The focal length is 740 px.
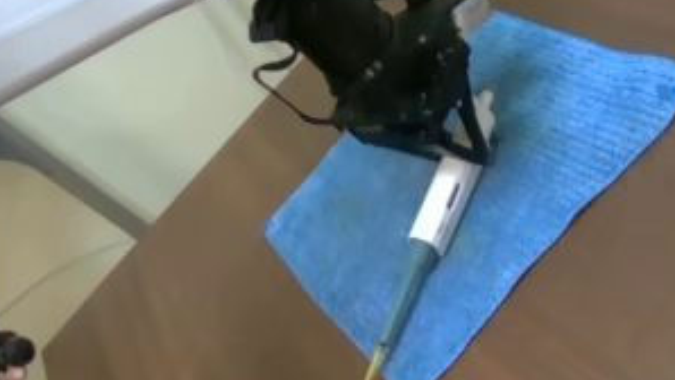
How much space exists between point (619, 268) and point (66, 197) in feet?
4.414

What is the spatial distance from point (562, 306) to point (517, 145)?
15.9 centimetres

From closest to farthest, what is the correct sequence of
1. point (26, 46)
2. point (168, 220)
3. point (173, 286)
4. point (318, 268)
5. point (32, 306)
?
point (26, 46), point (318, 268), point (173, 286), point (168, 220), point (32, 306)

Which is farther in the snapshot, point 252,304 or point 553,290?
point 252,304

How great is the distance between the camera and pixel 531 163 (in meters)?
0.568

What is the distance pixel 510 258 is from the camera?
20.62 inches

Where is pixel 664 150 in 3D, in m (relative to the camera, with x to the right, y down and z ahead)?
(0.222, -0.027, 0.498)

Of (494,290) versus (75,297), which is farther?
(75,297)

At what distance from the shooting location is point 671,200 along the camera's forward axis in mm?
472

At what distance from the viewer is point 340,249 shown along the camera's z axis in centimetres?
65.0

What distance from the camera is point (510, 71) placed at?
64.7 centimetres

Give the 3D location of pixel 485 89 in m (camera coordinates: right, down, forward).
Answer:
(0.130, -0.087, 0.655)

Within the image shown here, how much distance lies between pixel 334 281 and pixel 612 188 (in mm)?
243

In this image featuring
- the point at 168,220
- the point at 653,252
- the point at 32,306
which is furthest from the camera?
the point at 32,306

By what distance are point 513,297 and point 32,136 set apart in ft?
4.141

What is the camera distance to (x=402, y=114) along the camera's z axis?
20.38 inches

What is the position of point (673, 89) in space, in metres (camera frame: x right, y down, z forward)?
(0.234, -0.069, 0.514)

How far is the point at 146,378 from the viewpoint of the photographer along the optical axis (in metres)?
0.733

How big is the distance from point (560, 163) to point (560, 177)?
14mm

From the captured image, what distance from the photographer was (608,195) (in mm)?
506

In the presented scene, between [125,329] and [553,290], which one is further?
[125,329]

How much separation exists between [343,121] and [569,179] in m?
0.169

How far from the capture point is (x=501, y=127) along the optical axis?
0.612m
